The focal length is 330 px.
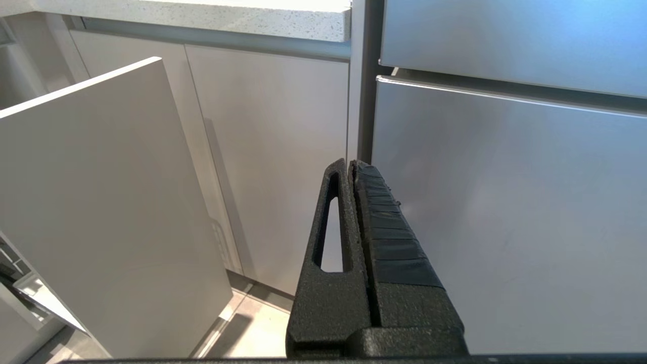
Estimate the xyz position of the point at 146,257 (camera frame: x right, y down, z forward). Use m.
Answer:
(-0.326, 0.129, 0.588)

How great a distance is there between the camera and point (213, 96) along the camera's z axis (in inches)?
23.61

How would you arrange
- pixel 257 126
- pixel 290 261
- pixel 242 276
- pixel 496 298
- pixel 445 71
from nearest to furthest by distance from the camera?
1. pixel 445 71
2. pixel 496 298
3. pixel 257 126
4. pixel 290 261
5. pixel 242 276

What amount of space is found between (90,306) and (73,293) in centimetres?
4.4

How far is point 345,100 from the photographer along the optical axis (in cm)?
50.6

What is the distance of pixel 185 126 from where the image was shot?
2.220 ft

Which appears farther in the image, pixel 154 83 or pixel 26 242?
pixel 154 83

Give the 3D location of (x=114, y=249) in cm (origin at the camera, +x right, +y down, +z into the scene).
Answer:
(-34.2, 10.2, 52.4)

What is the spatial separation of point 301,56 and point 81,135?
0.324 meters

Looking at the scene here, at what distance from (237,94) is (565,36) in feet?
1.543

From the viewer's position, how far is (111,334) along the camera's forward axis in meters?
0.562

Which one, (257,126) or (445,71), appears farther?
(257,126)

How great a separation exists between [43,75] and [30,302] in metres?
0.561

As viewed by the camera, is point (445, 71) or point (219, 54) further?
point (219, 54)

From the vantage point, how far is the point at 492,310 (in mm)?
490

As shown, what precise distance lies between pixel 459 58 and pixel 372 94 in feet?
0.606

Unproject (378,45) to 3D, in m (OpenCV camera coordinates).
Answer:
(0.075, -0.199, 0.457)

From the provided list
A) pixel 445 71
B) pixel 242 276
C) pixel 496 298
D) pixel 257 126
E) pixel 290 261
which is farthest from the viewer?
pixel 242 276

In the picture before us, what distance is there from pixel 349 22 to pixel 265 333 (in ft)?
2.668

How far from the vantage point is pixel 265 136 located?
0.606m

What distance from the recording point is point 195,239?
27.59 inches

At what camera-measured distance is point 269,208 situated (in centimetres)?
71.9

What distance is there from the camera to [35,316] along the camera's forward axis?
0.817 metres
